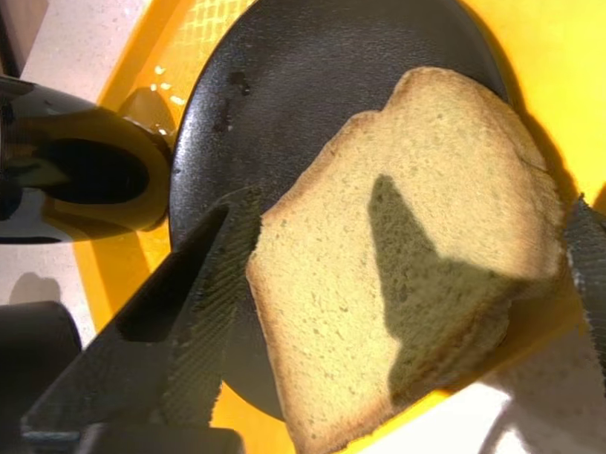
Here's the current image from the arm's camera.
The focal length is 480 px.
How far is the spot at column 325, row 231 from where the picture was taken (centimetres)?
That's 18.2 centimetres.
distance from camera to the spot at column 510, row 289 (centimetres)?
Looks like 13.0 centimetres.
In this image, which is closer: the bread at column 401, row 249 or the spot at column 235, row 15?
Should be the bread at column 401, row 249.
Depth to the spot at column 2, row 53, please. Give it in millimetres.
Estimated at 3331 millimetres.
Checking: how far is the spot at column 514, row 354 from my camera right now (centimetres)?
Estimated at 14.9 centimetres.
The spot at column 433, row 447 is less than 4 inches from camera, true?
no
